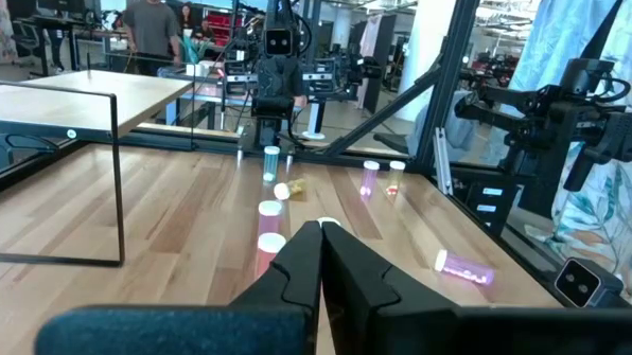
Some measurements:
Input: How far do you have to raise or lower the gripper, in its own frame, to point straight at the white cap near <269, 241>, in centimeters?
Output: Down by 11.6 centimeters.
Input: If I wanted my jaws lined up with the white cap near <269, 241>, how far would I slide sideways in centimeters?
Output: Left by 3.5 centimeters.
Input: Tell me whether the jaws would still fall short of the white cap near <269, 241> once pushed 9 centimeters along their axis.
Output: Yes.
